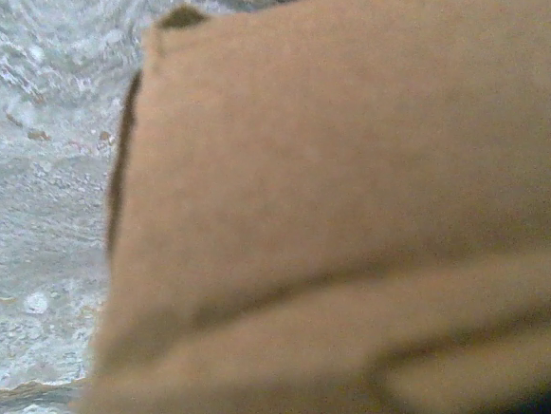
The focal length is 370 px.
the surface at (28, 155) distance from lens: 19 cm
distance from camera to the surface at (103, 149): 19 cm
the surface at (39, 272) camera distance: 18 cm
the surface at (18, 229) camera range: 18 cm
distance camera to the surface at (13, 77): 19 cm
